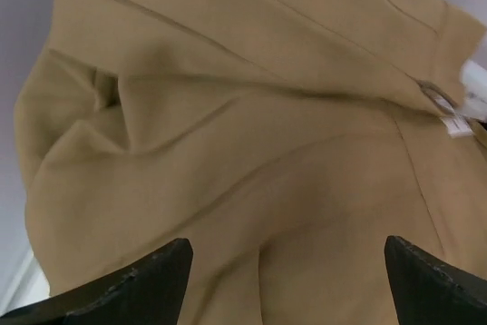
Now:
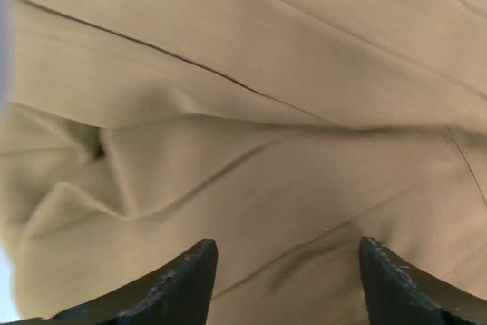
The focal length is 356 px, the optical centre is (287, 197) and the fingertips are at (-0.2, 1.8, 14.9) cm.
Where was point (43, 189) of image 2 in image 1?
[61, 130]
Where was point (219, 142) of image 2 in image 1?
[207, 95]
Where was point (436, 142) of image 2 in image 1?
[375, 112]
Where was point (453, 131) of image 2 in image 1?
[389, 104]
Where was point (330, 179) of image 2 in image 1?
[289, 125]
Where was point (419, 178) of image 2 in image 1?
[357, 134]
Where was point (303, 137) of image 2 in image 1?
[271, 95]
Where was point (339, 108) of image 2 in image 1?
[299, 74]
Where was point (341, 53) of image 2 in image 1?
[303, 32]
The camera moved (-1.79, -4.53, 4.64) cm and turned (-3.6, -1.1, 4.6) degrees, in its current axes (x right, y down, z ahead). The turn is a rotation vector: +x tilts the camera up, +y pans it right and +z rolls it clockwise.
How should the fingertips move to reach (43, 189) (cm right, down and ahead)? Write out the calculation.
In image 1: (61, 130)
Lens distortion: small
Without the rotation = (61, 130) rotated by (3.6, 1.1, -4.6) degrees = (62, 126)
Parallax in y = 126 - 189 = -63 px
Pixels from centre = 126 - 197 = -71 px
Depth = (focal length * move down - pixels from centre * move ahead) / parallax = (356 * (-4.53) - (-71) * 4.64) / (-63) = (-1612.68 - (-329.44)) / (-63) = -1283.24 / (-63) = 20.4 cm
Right of the camera = (x - centre x) * depth / focal length = (43 - 287) * 20.4 / 356 = -14.0 cm
Down from the camera = (y - centre y) * depth / focal length = (189 - 197) * 20.4 / 356 = -0.5 cm
Offset = (right, down, depth) - fingertips = (-14.0, -0.5, 20.4) - (-0.2, 1.8, 14.9) = (-13.8, -2.3, 5.5) cm
Between the fingers? no
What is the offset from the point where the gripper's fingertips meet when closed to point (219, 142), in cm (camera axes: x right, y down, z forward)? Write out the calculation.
In image 1: (207, 95)
Lens distortion: small
Without the rotation = (207, 95) rotated by (3.6, 1.1, -4.6) degrees = (204, 77)
Parallax in y = 77 - 142 = -65 px
Pixels from centre = 77 - 197 = -120 px
Depth = (focal length * move down - pixels from centre * move ahead) / parallax = (356 * (-4.53) - (-120) * 4.64) / (-65) = (-1612.68 - (-556.8)) / (-65) = -1055.88 / (-65) = 16.2 cm
Right of the camera = (x - centre x) * depth / focal length = (219 - 287) * 16.2 / 356 = -3.1 cm
Down from the camera = (y - centre y) * depth / focal length = (142 - 197) * 16.2 / 356 = -2.5 cm
Offset = (right, down, depth) - fingertips = (-3.1, -2.5, 16.2) - (-0.2, 1.8, 14.9) = (-2.9, -4.3, 1.3) cm
Between the fingers? no
